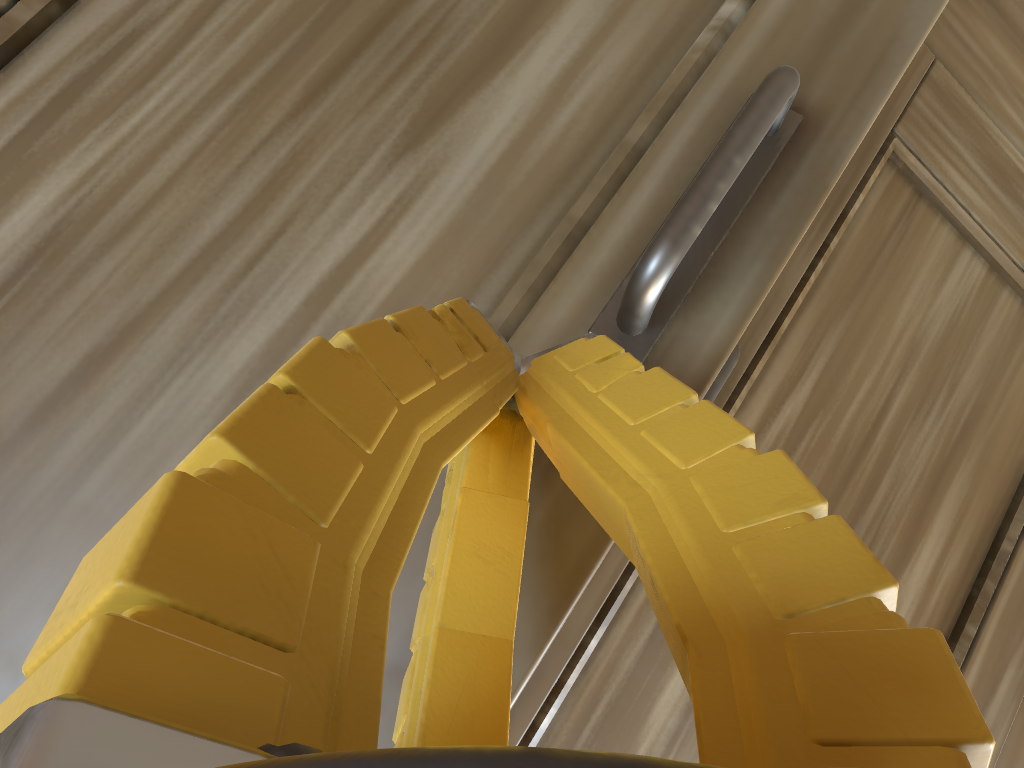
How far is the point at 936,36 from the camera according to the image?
0.43 meters

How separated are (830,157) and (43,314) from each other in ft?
0.83

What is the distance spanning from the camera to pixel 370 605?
0.06m

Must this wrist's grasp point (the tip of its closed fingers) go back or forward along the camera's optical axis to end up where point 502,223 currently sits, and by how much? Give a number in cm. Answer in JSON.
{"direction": "forward", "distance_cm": 7.0}

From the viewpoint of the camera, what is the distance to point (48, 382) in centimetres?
19.5

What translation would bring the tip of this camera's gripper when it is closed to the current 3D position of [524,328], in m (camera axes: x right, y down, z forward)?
(0.004, -0.017, 0.048)

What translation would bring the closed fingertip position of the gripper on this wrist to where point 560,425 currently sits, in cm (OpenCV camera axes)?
(0.9, 0.6, -2.7)

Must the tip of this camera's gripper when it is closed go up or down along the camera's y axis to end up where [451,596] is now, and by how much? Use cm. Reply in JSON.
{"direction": "down", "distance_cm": 3.5}

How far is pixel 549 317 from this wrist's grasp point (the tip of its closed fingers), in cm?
5.4

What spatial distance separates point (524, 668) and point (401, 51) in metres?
0.21

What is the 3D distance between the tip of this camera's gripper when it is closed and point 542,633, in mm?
65

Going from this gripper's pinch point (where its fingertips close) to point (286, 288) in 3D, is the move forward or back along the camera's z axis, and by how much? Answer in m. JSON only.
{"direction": "forward", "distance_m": 0.066}

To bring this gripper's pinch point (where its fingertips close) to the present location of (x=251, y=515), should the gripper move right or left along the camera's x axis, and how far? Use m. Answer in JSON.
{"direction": "left", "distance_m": 0.022}

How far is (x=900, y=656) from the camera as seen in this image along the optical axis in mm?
62

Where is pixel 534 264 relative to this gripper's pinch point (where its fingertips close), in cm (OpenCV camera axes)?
(0.7, -3.7, 5.7)

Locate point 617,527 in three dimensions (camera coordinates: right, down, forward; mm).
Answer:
(16, 22, 97)

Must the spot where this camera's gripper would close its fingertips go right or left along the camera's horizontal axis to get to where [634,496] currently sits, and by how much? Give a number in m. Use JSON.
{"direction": "right", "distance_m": 0.018}

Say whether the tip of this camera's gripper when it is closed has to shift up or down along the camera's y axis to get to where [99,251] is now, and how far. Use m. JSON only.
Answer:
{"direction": "up", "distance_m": 0.045}

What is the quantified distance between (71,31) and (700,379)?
0.26m

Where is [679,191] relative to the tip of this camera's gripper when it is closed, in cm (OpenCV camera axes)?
(5.2, -6.0, 6.0)
